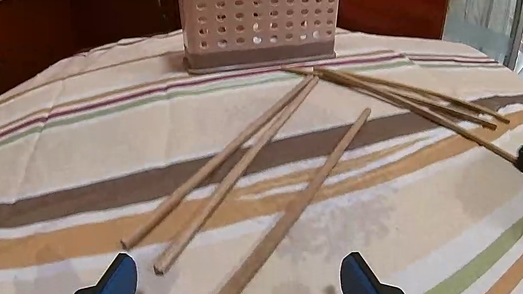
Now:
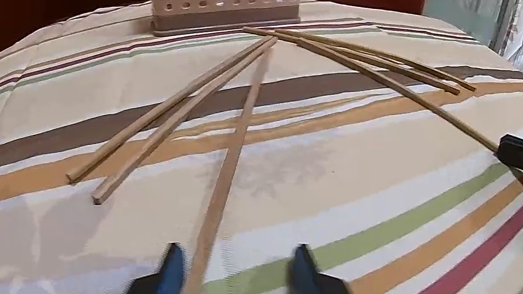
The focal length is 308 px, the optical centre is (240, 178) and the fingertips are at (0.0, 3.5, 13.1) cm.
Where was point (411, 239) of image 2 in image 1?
[474, 290]
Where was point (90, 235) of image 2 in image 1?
out of view
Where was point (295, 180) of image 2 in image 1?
[362, 240]
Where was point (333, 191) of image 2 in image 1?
[399, 249]
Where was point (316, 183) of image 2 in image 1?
[382, 242]
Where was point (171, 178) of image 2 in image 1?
[239, 245]
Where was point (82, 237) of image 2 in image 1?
out of view
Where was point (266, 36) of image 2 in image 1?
[307, 76]
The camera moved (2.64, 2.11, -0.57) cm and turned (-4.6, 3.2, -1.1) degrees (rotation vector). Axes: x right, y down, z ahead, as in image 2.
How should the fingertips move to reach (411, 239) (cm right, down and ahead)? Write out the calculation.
Match in image 1: (474, 290)
Lens distortion: too large to triangulate
Depth by eye ≈ 13.5 cm
Right of the camera ≈ 8.6 cm
Down from the camera ≈ 3.1 cm
From the fingertips = (right, down, depth) - fingertips = (8.6, 3.1, 13.5) - (0.0, 3.5, 13.1) = (8.6, -0.4, 0.4) cm
Is that point where the fingertips would close? no
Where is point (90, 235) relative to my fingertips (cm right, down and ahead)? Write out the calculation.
Match in image 1: out of view, so can't triangulate
Depth by eye ≈ 13.4 cm
Right of the camera ≈ -7.2 cm
Down from the camera ≈ 2.8 cm
From the fingertips = (right, down, depth) - fingertips = (-7.2, 2.8, 13.4) - (0.0, 3.5, 13.1) = (-7.2, -0.7, 0.3) cm
Is that point where the fingertips would close? no
